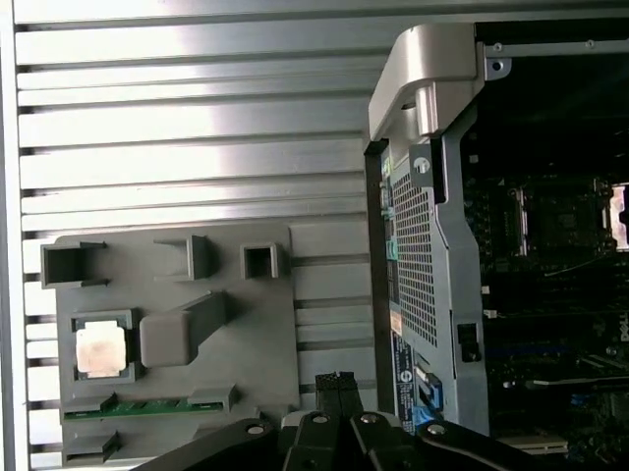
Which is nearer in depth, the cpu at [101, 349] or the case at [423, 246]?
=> The case
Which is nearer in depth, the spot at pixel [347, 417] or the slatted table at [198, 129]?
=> The spot at pixel [347, 417]
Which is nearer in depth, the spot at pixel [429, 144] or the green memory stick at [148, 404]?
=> The spot at pixel [429, 144]
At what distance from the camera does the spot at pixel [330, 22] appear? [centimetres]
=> 37.6 cm
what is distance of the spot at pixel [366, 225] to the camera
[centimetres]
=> 37.0 cm
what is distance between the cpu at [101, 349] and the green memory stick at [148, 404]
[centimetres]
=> 6.4 cm
